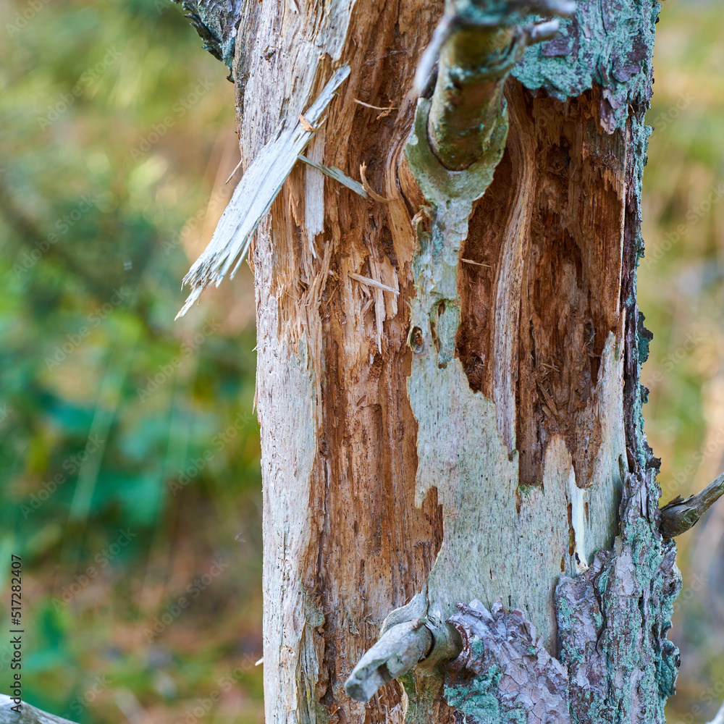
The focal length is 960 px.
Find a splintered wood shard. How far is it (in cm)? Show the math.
Position in the image: (254, 198)
Endpoints: (176, 317), (345, 65)
Apparent size = √((345 − 176)² + (317 − 65)²) = 303 px
Actual size ≈ 15.0 cm
Depth = focal length × actual size / apparent size = 960 × 15.0 / 303 = 47.5 cm
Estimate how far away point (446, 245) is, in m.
0.468
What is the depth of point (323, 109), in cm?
47.3
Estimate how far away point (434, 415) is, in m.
0.483
